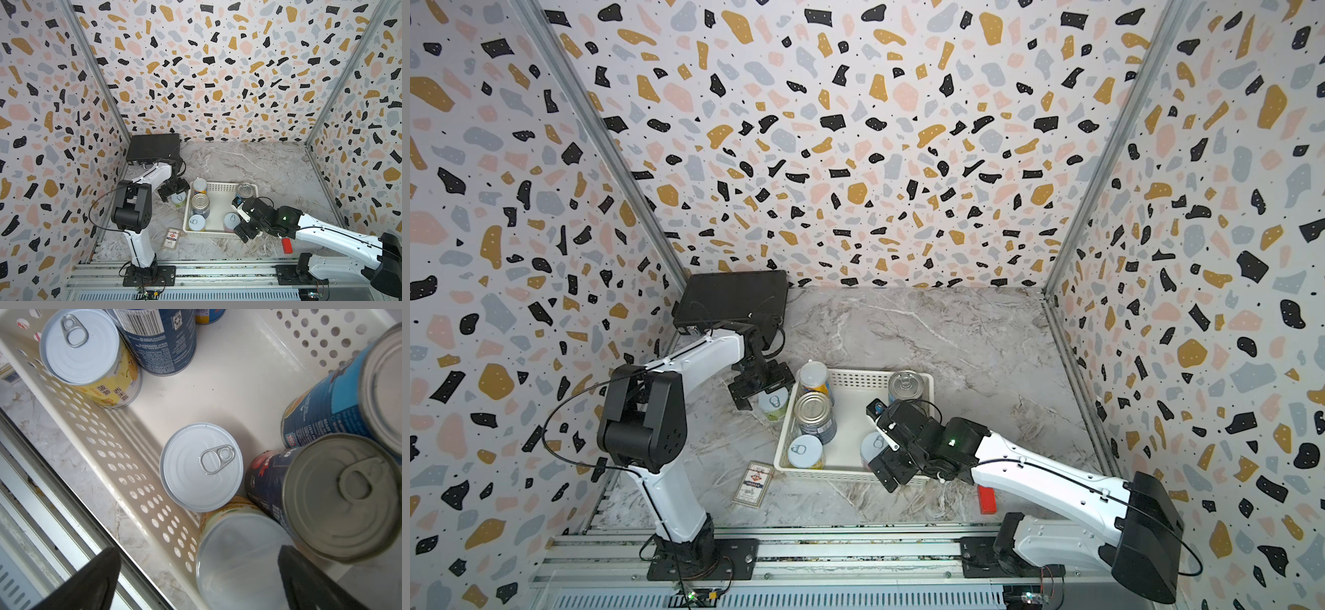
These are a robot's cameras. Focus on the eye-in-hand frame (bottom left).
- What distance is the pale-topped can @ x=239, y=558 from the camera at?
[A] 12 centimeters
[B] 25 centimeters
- A
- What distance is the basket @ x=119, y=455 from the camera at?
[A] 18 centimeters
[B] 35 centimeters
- A
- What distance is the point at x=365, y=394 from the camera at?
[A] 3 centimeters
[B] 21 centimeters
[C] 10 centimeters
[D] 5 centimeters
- C
